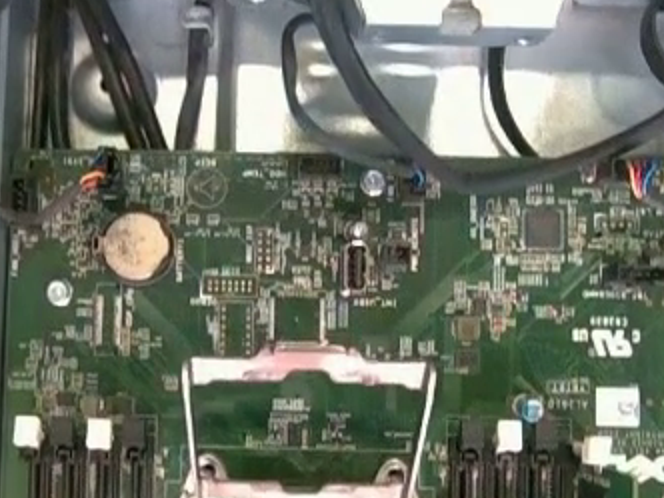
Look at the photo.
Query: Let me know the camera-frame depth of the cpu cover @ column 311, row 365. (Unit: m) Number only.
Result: 0.232
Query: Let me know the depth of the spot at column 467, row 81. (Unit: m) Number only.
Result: 0.263
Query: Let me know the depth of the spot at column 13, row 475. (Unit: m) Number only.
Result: 0.228
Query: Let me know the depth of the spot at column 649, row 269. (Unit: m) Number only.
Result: 0.242
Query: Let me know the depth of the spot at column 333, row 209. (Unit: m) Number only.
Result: 0.243
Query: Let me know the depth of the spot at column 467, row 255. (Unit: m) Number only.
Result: 0.245
